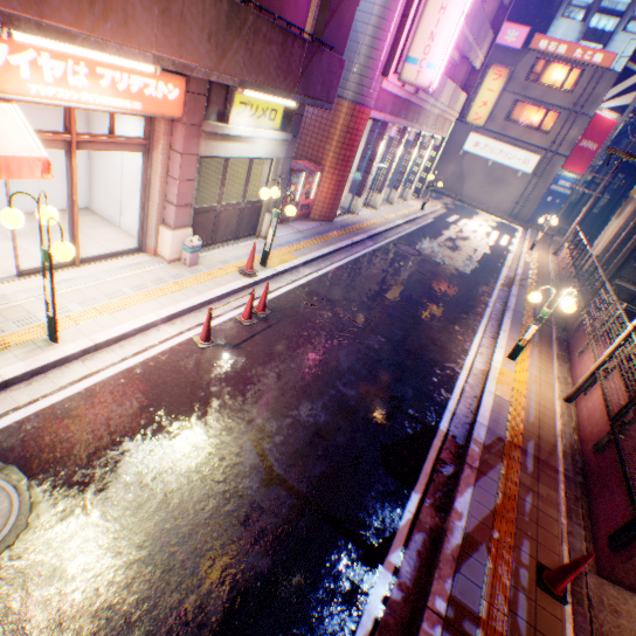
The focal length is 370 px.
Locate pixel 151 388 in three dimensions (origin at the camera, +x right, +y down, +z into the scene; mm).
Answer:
(-2801, 1189, 6144)

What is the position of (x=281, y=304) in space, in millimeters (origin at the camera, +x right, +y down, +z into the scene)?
(-985, -342, 9759)

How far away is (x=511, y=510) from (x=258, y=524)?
4.14 m

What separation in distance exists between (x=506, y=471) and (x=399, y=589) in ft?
10.7

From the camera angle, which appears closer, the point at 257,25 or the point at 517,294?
the point at 257,25

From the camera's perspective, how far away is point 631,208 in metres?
21.8

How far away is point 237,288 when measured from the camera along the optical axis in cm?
938

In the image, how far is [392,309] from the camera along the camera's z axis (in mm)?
11596

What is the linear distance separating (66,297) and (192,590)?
225 inches

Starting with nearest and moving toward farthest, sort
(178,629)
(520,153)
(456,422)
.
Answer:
1. (178,629)
2. (456,422)
3. (520,153)

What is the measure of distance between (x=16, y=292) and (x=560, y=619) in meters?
9.85

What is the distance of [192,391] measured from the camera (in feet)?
20.9

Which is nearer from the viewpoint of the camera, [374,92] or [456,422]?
[456,422]

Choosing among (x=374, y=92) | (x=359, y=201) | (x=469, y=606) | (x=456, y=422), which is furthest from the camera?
(x=359, y=201)

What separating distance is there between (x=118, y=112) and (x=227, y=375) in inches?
200

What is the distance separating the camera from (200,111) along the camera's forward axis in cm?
793

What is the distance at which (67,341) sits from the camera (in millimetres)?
6128

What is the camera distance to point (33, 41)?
15.3ft

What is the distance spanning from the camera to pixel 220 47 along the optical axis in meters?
6.51

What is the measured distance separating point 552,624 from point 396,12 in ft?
52.8

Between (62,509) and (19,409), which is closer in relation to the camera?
(62,509)

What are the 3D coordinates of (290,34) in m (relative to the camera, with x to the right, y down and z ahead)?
(-0.58, -5.83, 7.78)

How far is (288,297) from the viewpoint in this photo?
33.4 ft
